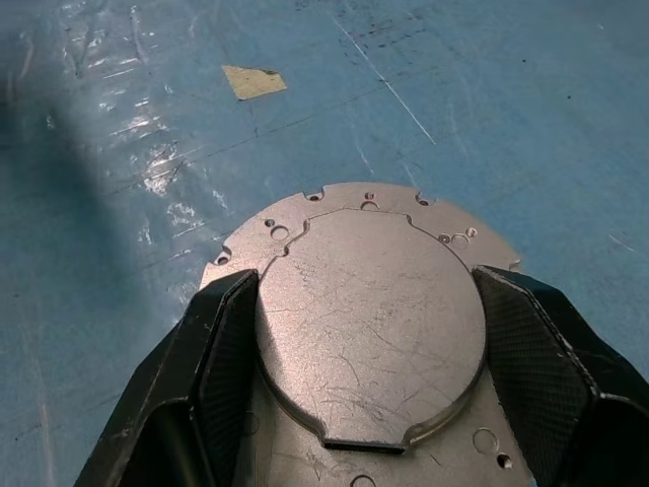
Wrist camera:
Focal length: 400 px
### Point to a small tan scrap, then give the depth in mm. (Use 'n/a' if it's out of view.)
<254, 81>, 197 mm

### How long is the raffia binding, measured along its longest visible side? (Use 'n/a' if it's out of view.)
n/a

